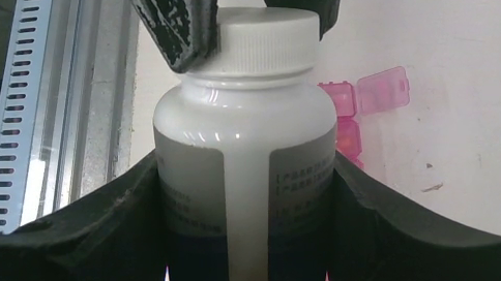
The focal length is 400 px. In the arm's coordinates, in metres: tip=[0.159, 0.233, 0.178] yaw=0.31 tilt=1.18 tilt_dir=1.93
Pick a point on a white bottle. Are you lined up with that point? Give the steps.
White bottle: at (244, 132)
Going straight down, the gripper lands at: (248, 152)
Offset right in the image ≈ 0.006 m
Offset up in the image ≈ -0.006 m, ignoring height (the point only appears above the landing spot because of the viewpoint)
Image right, in the arm's axes = (cos(yaw), sin(yaw)) = (cos(0.31), sin(0.31)) = (0.952, 0.305)
Image up, in the arm's axes = (-sin(yaw), cos(yaw)) = (-0.305, 0.952)
Move = offset right * image right + offset up * image up = 0.006 * (0.952, 0.305) + (-0.006) * (-0.305, 0.952) = (0.008, -0.004) m
Target = tip + move = (0.159, 0.233) + (0.008, -0.004) = (0.167, 0.229) m
Distance to move = sqrt(0.008^2 + (-0.004)^2) = 0.009 m
Lined up (within 0.02 m)? 0.009 < 0.02, so yes
